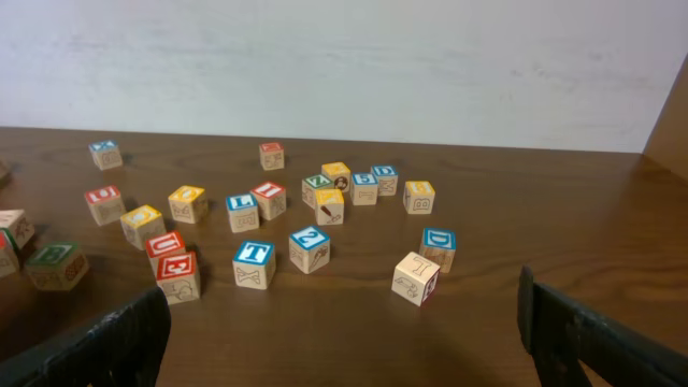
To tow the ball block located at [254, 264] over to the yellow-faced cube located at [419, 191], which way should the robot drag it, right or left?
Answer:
right
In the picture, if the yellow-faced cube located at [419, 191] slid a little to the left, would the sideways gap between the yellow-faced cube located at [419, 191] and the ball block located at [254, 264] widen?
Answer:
no
